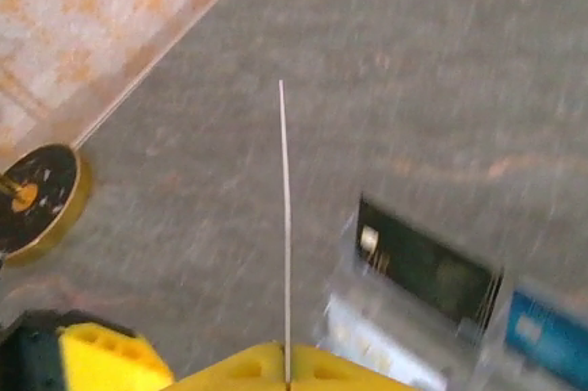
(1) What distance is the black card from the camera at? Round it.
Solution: About 0.27 metres.
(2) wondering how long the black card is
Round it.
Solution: About 0.09 metres.
